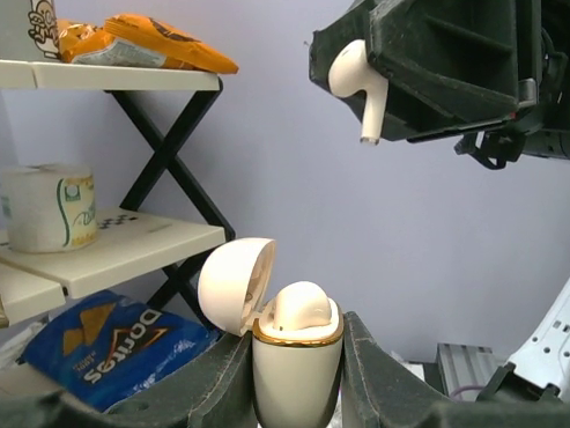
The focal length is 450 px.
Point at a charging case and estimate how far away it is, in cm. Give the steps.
Pixel: (297, 362)
Edge pixels: (235, 241), (329, 422)
Apparent size = √((329 - 235)² + (422 - 241)²) = 204 px
True size ≈ 5.0 cm
Distance from the camera = focal length · true size / apparent size = 450 · 5.0 / 204 = 11.0 cm
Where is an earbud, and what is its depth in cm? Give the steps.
Pixel: (302, 307)
Edge pixels: (274, 305), (330, 305)
Apparent size = 330 - 274 = 56 px
True size ≈ 1.4 cm
Distance from the camera = focal length · true size / apparent size = 450 · 1.4 / 56 = 11.2 cm
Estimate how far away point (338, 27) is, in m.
0.149
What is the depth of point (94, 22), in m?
0.664
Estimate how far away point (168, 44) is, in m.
0.494
